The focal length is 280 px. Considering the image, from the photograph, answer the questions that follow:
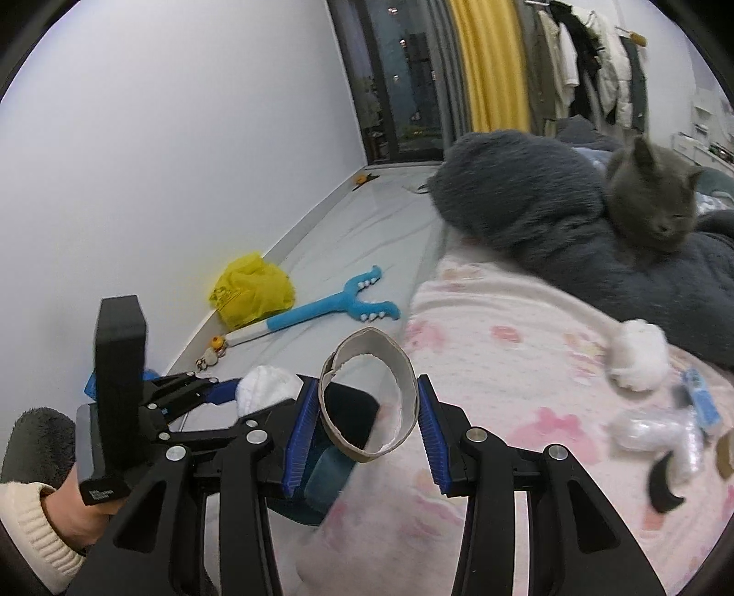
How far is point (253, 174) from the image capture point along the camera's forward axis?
1.095m

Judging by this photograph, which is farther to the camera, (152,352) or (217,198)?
(217,198)

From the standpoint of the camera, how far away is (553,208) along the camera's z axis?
0.228 metres

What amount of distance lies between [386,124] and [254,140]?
134.5 cm

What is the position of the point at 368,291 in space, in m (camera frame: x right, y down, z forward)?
(0.011, -0.063, 1.039)

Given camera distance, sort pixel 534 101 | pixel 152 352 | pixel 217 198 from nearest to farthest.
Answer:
1. pixel 152 352
2. pixel 217 198
3. pixel 534 101

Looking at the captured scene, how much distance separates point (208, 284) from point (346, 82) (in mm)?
1901

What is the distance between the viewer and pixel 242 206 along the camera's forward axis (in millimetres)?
1076

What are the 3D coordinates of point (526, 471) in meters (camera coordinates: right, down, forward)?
(0.046, 0.046, 0.061)

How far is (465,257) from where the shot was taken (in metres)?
0.325

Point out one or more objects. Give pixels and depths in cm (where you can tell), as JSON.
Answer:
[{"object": "cardboard tube", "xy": [369, 394]}, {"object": "dark fleece blanket", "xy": [528, 197], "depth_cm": 23.7}, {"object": "pink blanket", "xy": [505, 367], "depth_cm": 20.5}, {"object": "blue toy", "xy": [330, 307], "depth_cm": 97.0}, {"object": "blue wrapper", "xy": [702, 399]}, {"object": "grey cat", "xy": [656, 202]}]

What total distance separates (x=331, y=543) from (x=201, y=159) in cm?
116.6

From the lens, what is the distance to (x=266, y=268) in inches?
42.42

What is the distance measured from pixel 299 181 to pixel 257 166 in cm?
34.3

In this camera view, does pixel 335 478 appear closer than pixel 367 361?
Yes

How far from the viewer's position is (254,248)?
3.874ft

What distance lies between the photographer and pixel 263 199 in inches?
46.72

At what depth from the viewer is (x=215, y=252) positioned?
98.4 cm
